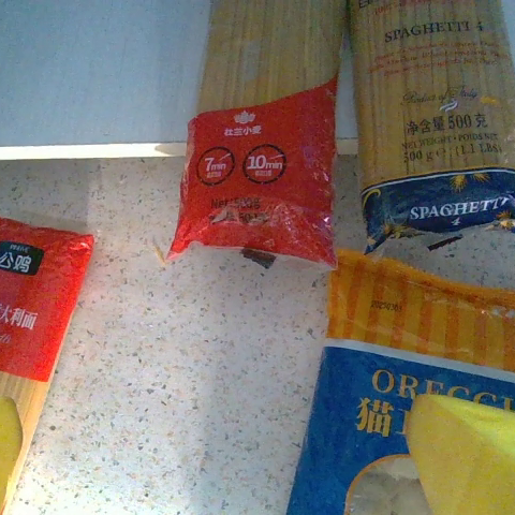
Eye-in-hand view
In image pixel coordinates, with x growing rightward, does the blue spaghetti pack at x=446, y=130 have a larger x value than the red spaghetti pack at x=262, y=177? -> Yes
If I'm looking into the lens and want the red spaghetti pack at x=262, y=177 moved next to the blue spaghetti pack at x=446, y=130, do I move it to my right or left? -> Left
